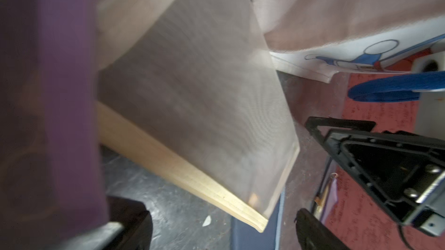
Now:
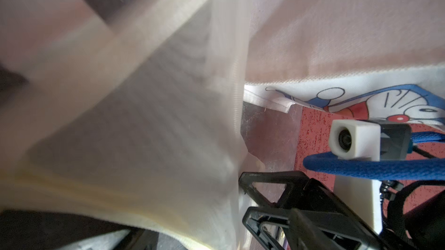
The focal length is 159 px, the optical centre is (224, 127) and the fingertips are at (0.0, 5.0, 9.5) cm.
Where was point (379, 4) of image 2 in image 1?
out of view
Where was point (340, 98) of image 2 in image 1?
[394, 50]
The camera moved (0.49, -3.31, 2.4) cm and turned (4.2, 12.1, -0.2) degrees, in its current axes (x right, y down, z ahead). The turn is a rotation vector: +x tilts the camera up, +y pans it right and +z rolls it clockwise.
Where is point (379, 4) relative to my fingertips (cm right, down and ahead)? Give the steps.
Match in image 1: out of view, so can't triangulate
Depth by eye ≈ 9.1 cm
Right of the camera ≈ 8.9 cm
Down from the camera ≈ -6.6 cm
From the fingertips = (right, down, depth) − fingertips = (8.9, -6.6, 9.1) − (0.0, 5.0, 9.5) = (8.9, -11.6, -0.4) cm
If I closed now, would that point be between the fingertips? no
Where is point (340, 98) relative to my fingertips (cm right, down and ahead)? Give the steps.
Match in image 1: (394, 50)
Lens distortion: small, but non-square pixels can throw off triangulation
Depth by eye ≈ 15.3 cm
Right of the camera ≈ 11.2 cm
Down from the camera ≈ -2.6 cm
From the fingertips = (right, down, depth) − fingertips = (11.2, -2.6, 15.3) − (0.0, 5.0, 9.5) = (11.2, -7.6, 5.8) cm
If I closed now, would that point be between the fingertips? no
